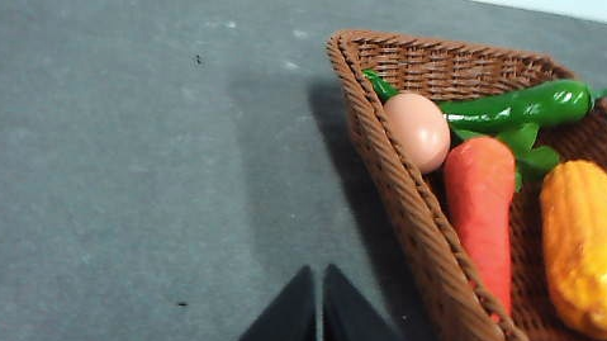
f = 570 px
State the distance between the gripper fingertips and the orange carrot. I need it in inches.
7.7 inches
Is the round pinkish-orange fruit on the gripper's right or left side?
right
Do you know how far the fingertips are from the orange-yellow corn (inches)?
7.8 inches
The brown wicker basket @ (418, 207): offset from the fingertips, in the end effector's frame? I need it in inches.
1.7 inches right, then 1.8 inches down, then 5.0 inches forward
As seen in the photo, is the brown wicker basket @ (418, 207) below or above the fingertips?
above
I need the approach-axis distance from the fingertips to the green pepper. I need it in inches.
11.3 inches
